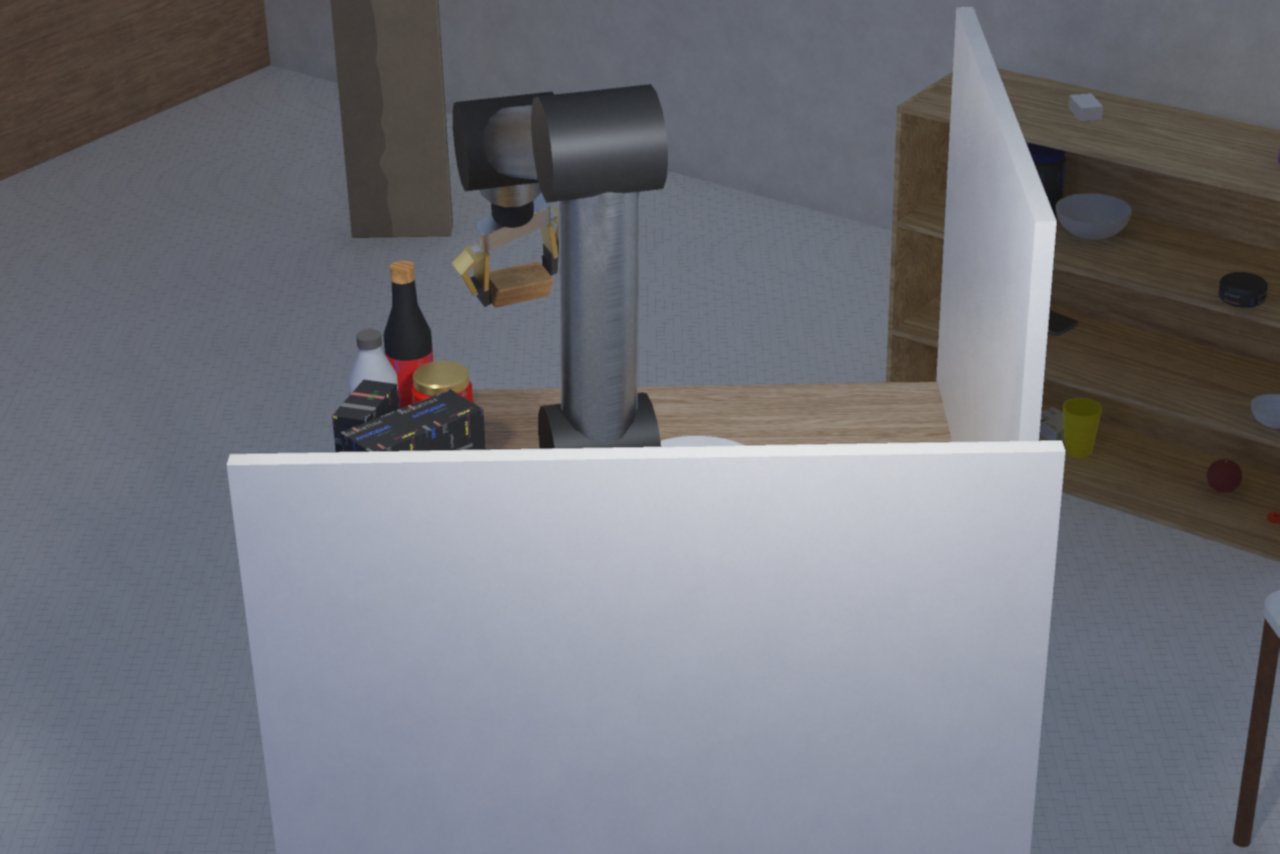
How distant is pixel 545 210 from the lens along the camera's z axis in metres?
2.761

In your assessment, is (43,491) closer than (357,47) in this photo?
Yes

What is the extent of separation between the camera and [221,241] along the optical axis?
219.13 inches

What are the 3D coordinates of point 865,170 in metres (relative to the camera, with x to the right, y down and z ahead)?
(0.554, -0.630, 5.519)

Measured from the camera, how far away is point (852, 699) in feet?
7.505

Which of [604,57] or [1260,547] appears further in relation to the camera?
[604,57]

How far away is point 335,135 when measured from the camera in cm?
615.1

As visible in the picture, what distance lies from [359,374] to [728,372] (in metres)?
2.297

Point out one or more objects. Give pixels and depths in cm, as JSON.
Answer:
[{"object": "block", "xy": [519, 284], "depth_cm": 283.9}]

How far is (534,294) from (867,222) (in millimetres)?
2827

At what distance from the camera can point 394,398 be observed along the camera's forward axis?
2.574 metres

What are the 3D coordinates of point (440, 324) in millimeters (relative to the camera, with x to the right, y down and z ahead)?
(-458, -235, 5151)

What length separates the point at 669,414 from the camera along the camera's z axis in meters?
2.889

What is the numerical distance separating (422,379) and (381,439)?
0.912ft

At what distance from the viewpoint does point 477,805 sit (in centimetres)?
235.5

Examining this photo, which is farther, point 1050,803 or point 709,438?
point 1050,803

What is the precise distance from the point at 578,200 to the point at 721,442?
2.064ft

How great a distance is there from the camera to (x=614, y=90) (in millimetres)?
2218
